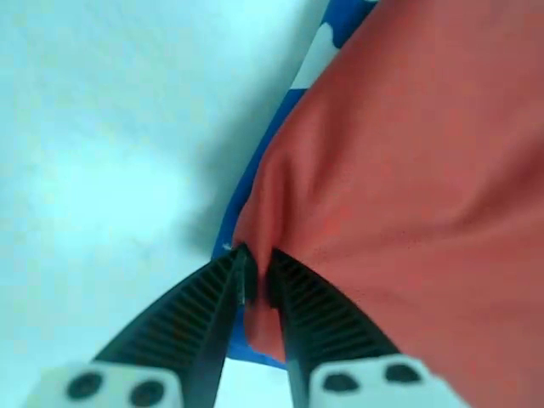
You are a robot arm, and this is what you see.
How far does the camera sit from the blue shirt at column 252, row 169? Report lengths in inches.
Approximately 5.7 in
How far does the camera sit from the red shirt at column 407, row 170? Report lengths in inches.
Approximately 5.7 in
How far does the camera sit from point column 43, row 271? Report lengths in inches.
Approximately 6.2 in
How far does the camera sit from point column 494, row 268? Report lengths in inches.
Approximately 6.4 in
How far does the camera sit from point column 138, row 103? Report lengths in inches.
Approximately 5.5 in
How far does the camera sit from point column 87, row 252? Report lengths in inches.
Approximately 6.1 in
